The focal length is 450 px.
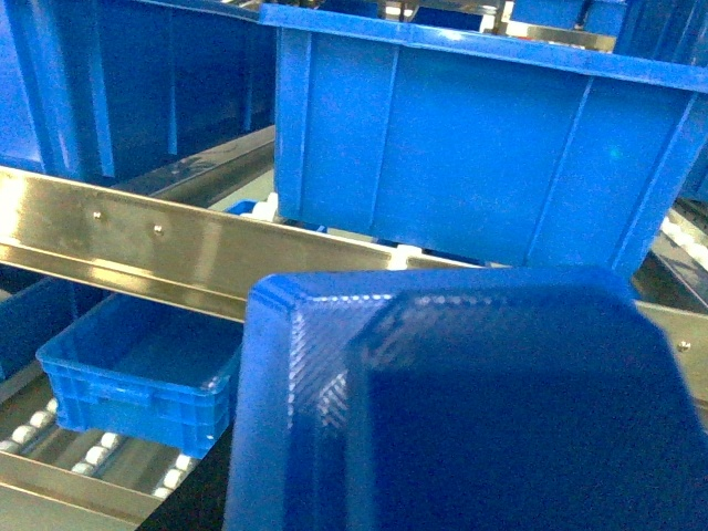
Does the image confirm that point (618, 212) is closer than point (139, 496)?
Yes

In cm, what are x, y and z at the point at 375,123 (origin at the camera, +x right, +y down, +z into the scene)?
(0.8, -12.0, 34.6)

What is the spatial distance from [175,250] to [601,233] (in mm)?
340

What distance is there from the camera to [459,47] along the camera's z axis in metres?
0.30

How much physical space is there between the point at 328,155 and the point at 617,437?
0.34 metres

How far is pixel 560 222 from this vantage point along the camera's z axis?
35.3 centimetres

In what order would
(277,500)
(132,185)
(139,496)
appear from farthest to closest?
(139,496) > (132,185) > (277,500)

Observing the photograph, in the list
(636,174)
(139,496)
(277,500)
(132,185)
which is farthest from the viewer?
(139,496)

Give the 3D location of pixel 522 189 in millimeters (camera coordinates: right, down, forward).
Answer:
(123, -68, 347)

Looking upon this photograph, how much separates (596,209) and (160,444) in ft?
2.65

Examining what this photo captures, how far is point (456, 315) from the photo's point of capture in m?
0.07

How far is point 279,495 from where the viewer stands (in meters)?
0.06

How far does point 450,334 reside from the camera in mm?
68

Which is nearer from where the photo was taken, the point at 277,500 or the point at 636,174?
the point at 277,500

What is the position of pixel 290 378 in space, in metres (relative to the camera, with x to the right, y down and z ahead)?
(-0.012, 0.017, 0.074)

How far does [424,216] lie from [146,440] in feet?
2.36

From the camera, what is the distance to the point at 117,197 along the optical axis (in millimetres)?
355

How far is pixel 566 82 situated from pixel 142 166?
37.8 centimetres

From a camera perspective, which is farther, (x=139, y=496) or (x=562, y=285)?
(x=139, y=496)

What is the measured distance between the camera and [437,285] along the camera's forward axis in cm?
7.8

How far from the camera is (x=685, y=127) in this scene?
0.994ft

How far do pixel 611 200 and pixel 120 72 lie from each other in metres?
0.42

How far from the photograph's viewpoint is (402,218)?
378 millimetres
